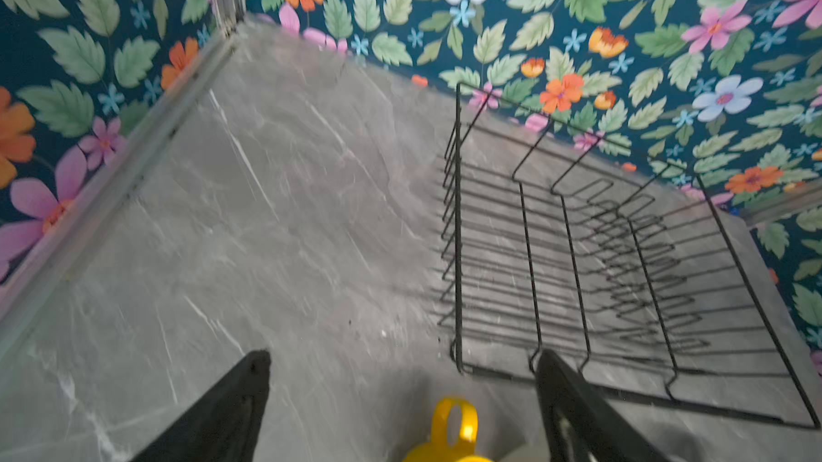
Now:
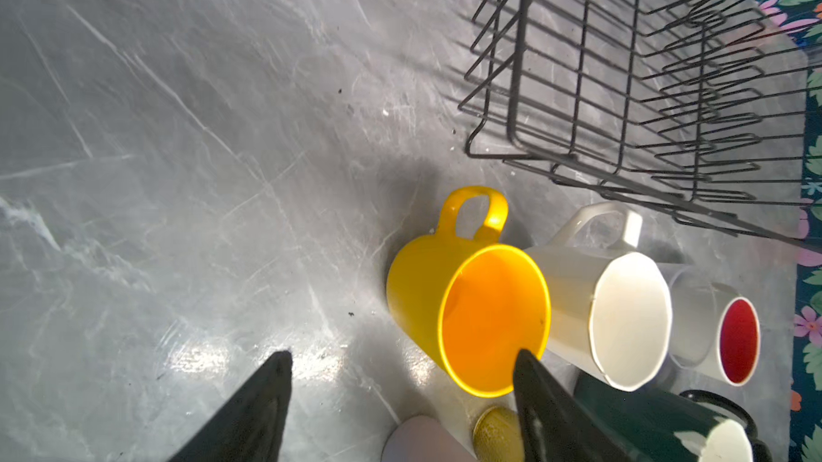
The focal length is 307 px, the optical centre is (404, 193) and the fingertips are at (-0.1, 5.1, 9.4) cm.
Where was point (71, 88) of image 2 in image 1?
[175, 352]
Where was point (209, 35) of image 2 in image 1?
[265, 298]
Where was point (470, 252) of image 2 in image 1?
out of view
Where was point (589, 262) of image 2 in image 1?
out of view
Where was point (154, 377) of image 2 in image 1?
out of view
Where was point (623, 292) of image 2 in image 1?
out of view
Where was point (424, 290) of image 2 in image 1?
out of view
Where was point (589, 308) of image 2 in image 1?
out of view
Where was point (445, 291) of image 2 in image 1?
out of view
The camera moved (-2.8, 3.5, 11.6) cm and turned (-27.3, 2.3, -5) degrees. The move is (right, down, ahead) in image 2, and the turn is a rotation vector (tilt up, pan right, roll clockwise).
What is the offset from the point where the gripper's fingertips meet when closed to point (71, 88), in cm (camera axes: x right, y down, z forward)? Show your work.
Same point in image 1: (175, 352)
Lens distortion: small
Corrected for the turn = (175, 352) rotated by (27.3, -2.3, 5) degrees = (174, 177)
Shift in x = 174 - 71 = 103 px
Pixels from centre = 174 - 404 = -230 px
Depth = (focal length * move right - pixels from centre * move ahead) / shift = (307 * (-2.8) - (-230) * 11.6) / 103 = (-859.6 - (-2668)) / 103 = 1808.4 / 103 = 17.6 cm
Right of the camera ≈ -19.1 cm
Down from the camera ≈ -5.7 cm
From the fingertips = (right, down, depth) - fingertips = (-19.1, -5.7, 17.6) - (-0.1, 5.1, 9.4) = (-19.0, -10.8, 8.2) cm
If I closed now, would that point be between the fingertips? no
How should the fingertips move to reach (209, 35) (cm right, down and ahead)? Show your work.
Same point in image 1: (265, 298)
Lens distortion: small, but non-square pixels can throw off triangulation
Depth ≈ 21.3 cm
Right of the camera ≈ -13.5 cm
Down from the camera ≈ -10.3 cm
From the fingertips = (right, down, depth) - fingertips = (-13.5, -10.3, 21.3) - (-0.1, 5.1, 9.4) = (-13.4, -15.4, 11.9) cm
If I closed now, would that point be between the fingertips? no
